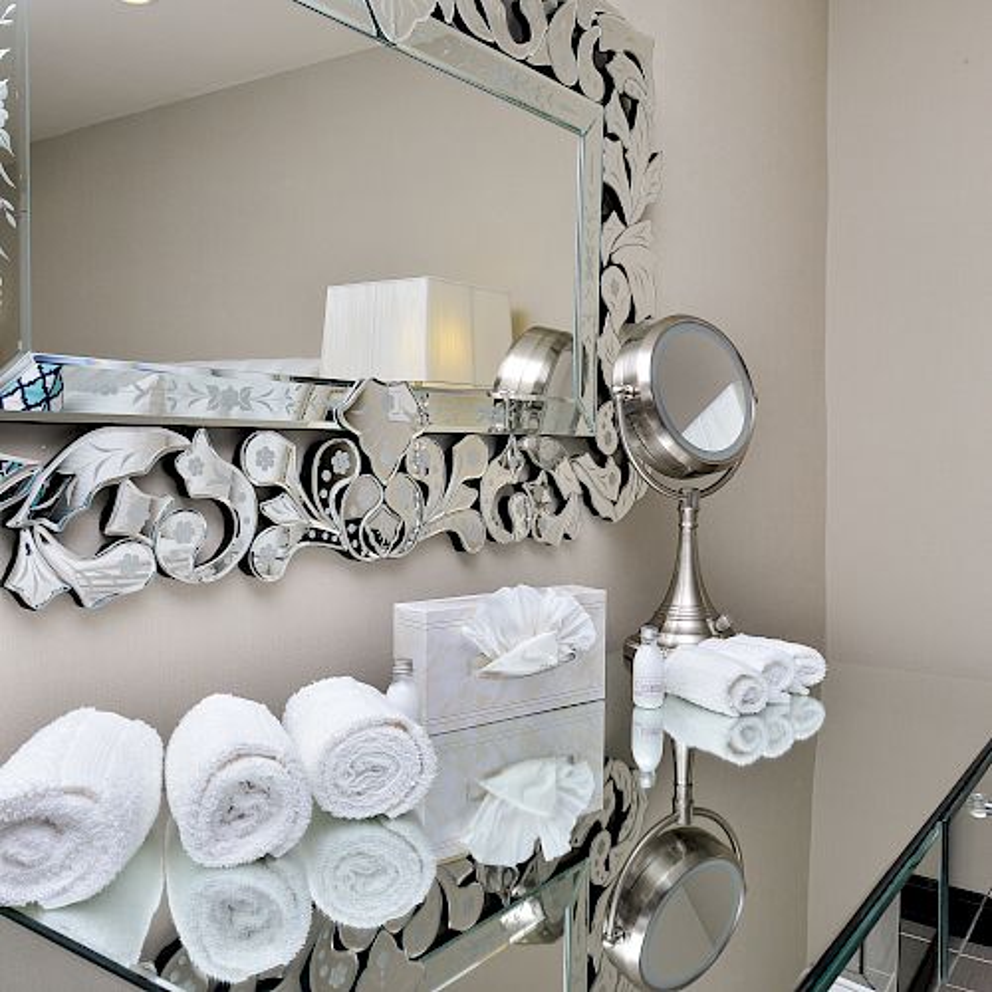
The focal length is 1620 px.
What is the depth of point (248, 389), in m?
1.646
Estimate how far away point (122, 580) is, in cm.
154.8
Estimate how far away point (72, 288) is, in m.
1.511
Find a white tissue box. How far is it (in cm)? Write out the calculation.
Location: (461, 657)
Edges: (393, 655), (604, 671)
Size in the image = √((604 − 393)² + (671 − 655)²) = 212 px
Physical size ≈ 22.2 cm
Distance from the camera = focal length × physical size / size in the image = 1620 × 22.2 / 212 = 169.6 cm
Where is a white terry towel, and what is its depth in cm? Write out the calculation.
Location: (235, 782)
Edges: (213, 697), (254, 860)
Size in the image = √((254 − 213)² + (860 − 697)²) = 168 px
Physical size ≈ 14.3 cm
Distance from the camera = focal length × physical size / size in the image = 1620 × 14.3 / 168 = 137.9 cm
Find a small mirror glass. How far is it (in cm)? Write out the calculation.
Location: (703, 387)
Edges: (677, 324), (727, 455)
Size in the image = √((727 − 677)² + (455 − 324)²) = 140 px
Physical size ≈ 17.5 cm
Distance from the camera = focal length × physical size / size in the image = 1620 × 17.5 / 140 = 202.5 cm
